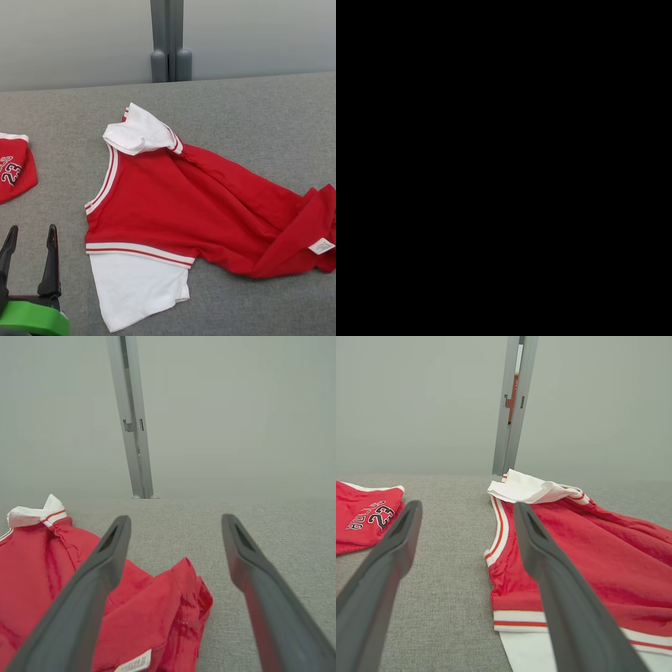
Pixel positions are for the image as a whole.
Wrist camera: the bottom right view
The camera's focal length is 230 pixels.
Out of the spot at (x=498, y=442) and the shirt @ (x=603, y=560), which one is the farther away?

The spot at (x=498, y=442).

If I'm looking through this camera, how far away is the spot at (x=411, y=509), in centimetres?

About 9.1 cm.

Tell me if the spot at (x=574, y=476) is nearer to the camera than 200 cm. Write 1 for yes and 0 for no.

1

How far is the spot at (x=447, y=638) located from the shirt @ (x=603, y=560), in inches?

About 7.5 in.

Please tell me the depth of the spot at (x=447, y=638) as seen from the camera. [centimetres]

About 18.9 cm.

